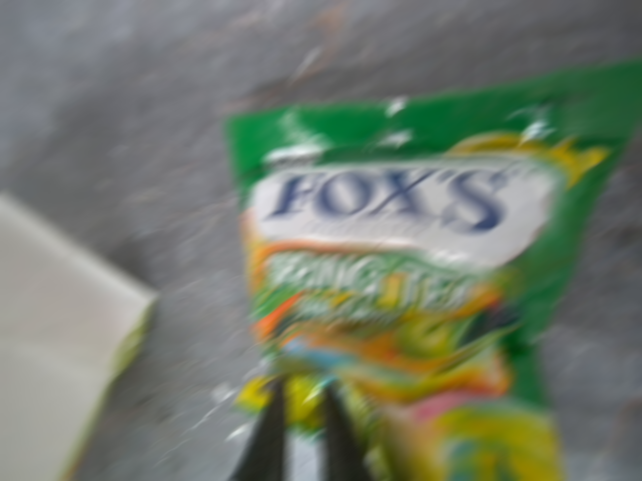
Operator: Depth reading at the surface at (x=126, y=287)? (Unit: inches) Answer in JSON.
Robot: {"estimate_in": 6.4}
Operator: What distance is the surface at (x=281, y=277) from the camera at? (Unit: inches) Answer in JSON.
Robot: {"estimate_in": 3.7}
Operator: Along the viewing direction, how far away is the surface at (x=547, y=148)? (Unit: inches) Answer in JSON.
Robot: {"estimate_in": 3.1}
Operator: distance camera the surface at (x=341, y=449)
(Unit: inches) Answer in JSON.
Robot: {"estimate_in": 2.4}
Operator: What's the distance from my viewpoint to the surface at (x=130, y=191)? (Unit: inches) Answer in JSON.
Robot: {"estimate_in": 7.0}
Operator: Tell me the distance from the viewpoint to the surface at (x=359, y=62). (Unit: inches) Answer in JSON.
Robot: {"estimate_in": 4.8}
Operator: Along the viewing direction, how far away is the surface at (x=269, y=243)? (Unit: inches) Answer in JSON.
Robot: {"estimate_in": 3.8}
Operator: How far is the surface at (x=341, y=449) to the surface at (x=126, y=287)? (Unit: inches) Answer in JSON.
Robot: {"estimate_in": 6.5}
